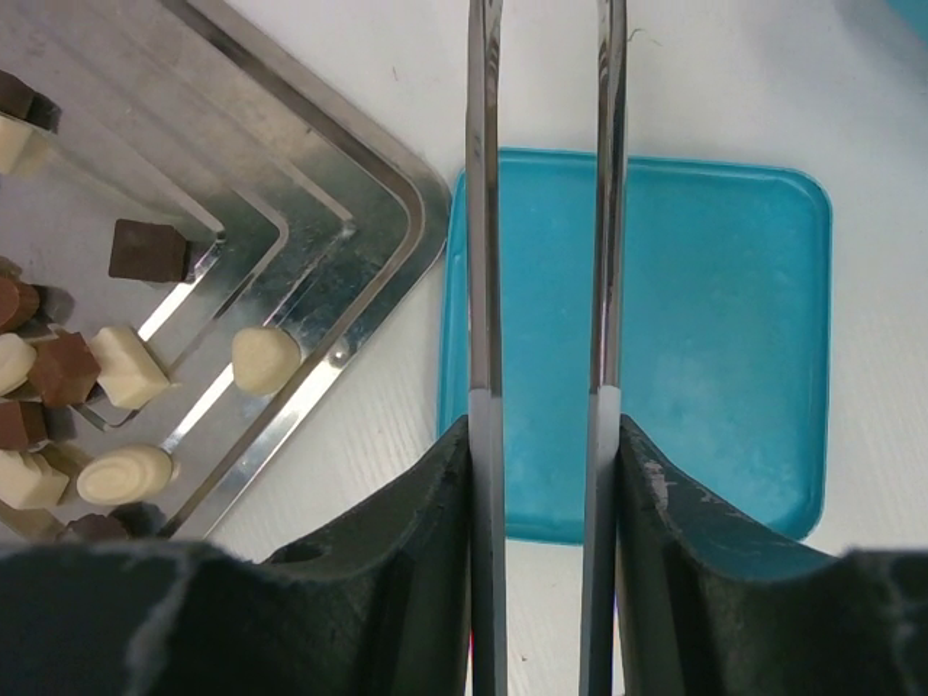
Is the part of the metal tray seen at (203, 141) lost if only the right half of the frame is kept?

yes

As the camera sees it, are both 'the gripper isn't left of the chocolate seen at (148, 257)' and 'the chocolate seen at (148, 257) isn't right of the gripper' true?

yes

If this photo were rotated 180 degrees, would the metal tray seen at (203, 141) end up left of centre?

no

Scanning the image from left to right, would you reach the chocolate seen at (148, 257) before or after the gripper?

before

